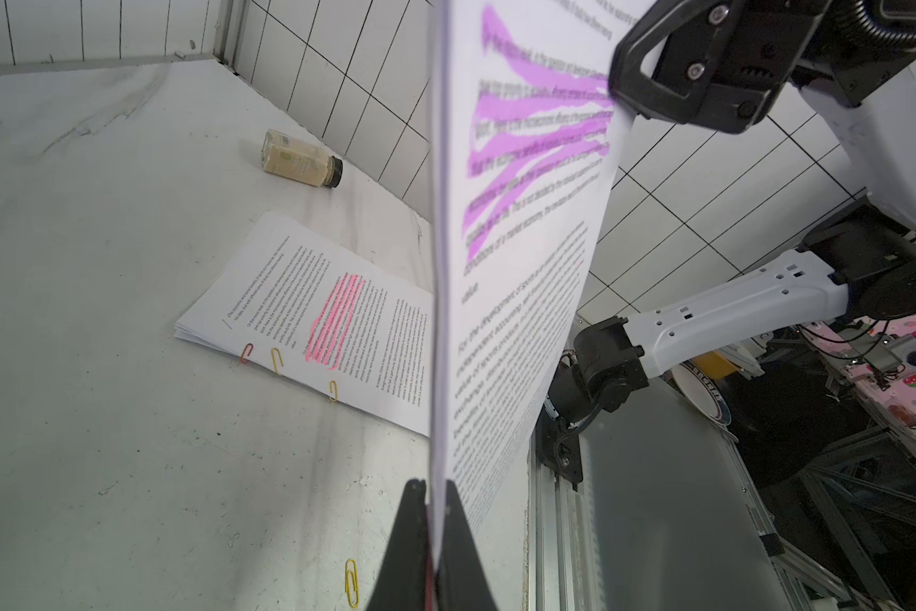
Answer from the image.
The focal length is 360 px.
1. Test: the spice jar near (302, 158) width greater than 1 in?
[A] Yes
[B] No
[A]
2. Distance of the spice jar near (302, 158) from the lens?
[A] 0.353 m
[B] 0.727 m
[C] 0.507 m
[C]
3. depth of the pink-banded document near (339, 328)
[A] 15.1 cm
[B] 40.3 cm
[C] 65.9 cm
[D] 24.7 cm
[B]
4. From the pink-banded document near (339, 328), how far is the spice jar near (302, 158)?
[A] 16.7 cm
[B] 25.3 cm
[B]
